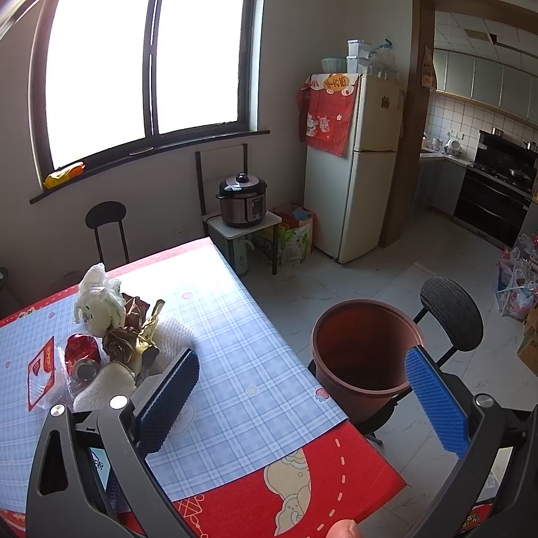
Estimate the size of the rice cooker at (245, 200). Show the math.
Real span ≈ 26.5 cm
Opposite edges: (218, 199), (265, 201)
Span in pixels = √((265 - 218)² + (201 - 199)²) = 47 px
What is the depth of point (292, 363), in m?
0.44
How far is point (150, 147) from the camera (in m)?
1.20
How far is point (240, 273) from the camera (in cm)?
173.2
